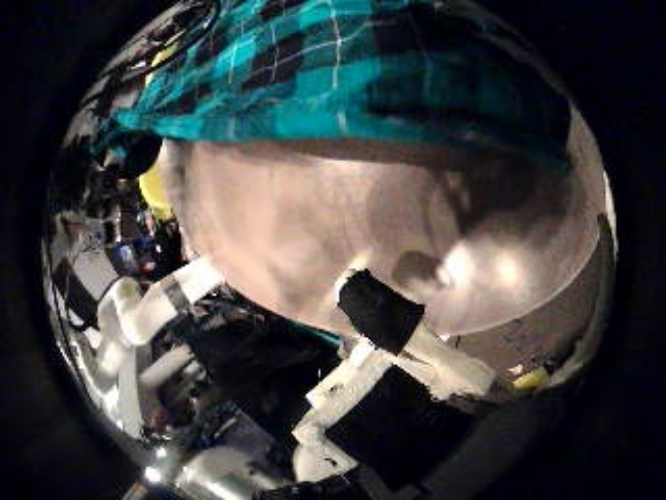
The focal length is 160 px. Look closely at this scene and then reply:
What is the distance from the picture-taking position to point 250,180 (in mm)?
111

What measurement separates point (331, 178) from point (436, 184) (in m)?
0.05

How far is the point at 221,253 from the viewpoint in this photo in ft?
0.63

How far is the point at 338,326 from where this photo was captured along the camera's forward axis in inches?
5.28

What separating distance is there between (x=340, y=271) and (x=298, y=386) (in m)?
0.30

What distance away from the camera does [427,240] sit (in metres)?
0.07

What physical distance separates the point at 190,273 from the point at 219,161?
0.36 metres

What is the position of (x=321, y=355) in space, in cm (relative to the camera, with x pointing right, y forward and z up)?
(-1.4, 29.3, -23.2)

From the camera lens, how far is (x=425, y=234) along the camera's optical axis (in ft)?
0.23

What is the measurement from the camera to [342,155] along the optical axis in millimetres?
73

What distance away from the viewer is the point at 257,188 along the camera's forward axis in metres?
0.11

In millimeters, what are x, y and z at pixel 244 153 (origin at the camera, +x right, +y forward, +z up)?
(-65, 102, 72)

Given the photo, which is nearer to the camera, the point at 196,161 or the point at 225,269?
the point at 196,161

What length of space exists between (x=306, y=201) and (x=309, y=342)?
1.025 ft

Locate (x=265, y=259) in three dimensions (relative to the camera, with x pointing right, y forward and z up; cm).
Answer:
(-5.9, 14.3, -1.3)

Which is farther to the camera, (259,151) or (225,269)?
(225,269)

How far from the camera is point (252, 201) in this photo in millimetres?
118

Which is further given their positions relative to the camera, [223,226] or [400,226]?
[223,226]

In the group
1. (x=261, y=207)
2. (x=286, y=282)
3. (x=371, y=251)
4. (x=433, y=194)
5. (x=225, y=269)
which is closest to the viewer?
(x=433, y=194)

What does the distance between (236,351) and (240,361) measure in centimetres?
2.3

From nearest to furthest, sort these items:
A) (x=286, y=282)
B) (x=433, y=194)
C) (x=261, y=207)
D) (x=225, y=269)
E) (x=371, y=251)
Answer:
(x=433, y=194)
(x=371, y=251)
(x=261, y=207)
(x=286, y=282)
(x=225, y=269)

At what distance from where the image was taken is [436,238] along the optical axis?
6.8 centimetres
